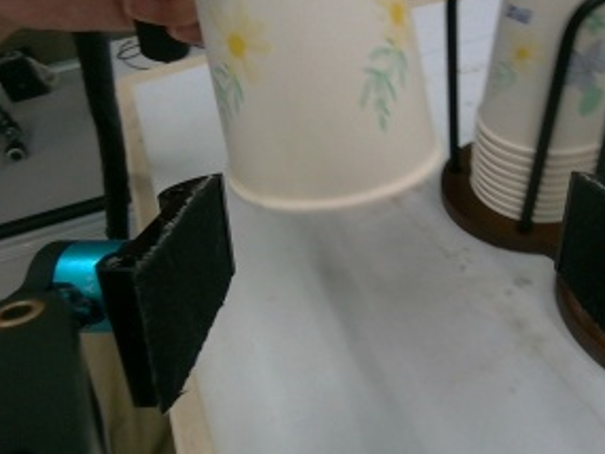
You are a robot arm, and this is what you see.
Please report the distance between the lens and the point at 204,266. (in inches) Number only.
3.9
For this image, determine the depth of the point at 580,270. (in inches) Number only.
3.6
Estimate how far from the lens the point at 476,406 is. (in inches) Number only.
7.2
